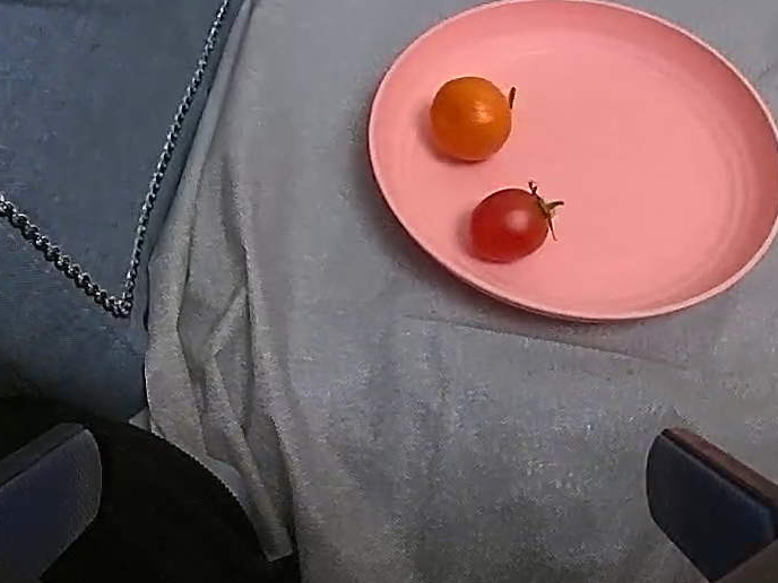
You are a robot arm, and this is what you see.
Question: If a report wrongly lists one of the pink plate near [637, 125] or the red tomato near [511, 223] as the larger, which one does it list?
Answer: the red tomato

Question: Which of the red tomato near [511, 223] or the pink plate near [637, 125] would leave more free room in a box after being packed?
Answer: the red tomato

